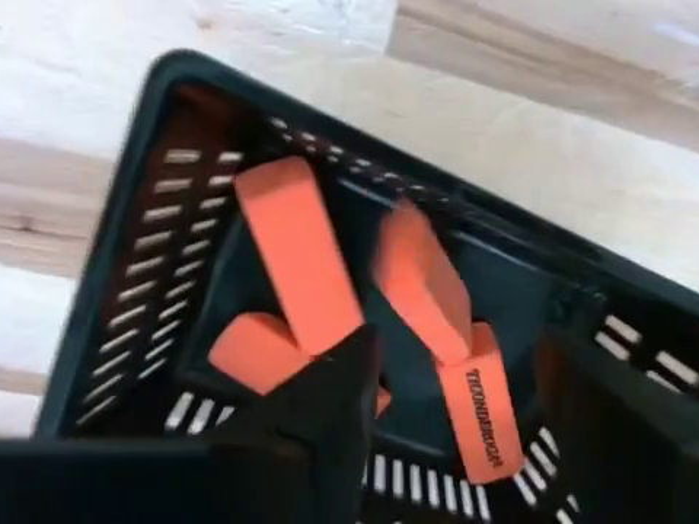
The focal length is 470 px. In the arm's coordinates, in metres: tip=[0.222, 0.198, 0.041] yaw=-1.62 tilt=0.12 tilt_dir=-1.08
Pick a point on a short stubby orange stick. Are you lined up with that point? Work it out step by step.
Short stubby orange stick: at (278, 195)
Going straight down, the gripper lands at: (441, 301)
Offset right in the image ≈ -0.045 m
Offset up in the image ≈ 0.030 m
Image right, in the arm's axes = (cos(yaw), sin(yaw)) = (cos(-1.62), sin(-1.62)) = (-0.049, -0.999)
Image up, in the arm's axes = (-sin(yaw), cos(yaw)) = (0.999, -0.049)
Move = offset right × image right + offset up × image up = -0.045 × (-0.049, -0.999) + 0.030 × (0.999, -0.049) = (0.032, 0.043) m
New position = tip + move = (0.222, 0.198) + (0.032, 0.043) = (0.254, 0.241) m
Distance to move = √(0.032² + 0.043²) = 0.054 m
Lined up (within 0.02 m)? 0.054 ≥ 0.02, so no
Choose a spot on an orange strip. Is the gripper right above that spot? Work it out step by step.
Orange strip: at (418, 278)
Going straight down, the gripper lands at: (441, 301)
Offset right in the image ≈ -0.007 m
Offset up in the image ≈ 0.009 m
Image right, in the arm's axes = (cos(yaw), sin(yaw)) = (cos(-1.62), sin(-1.62)) = (-0.049, -0.999)
Image up, in the arm's axes = (-sin(yaw), cos(yaw)) = (0.999, -0.049)
Move = offset right × image right + offset up × image up = -0.007 × (-0.049, -0.999) + 0.009 × (0.999, -0.049) = (0.009, 0.007) m
New position = tip + move = (0.222, 0.198) + (0.009, 0.007) = (0.231, 0.205) m
Distance to move = √(0.009² + 0.007²) = 0.011 m
Lined up (within 0.02 m)? 0.011 < 0.02, so yes
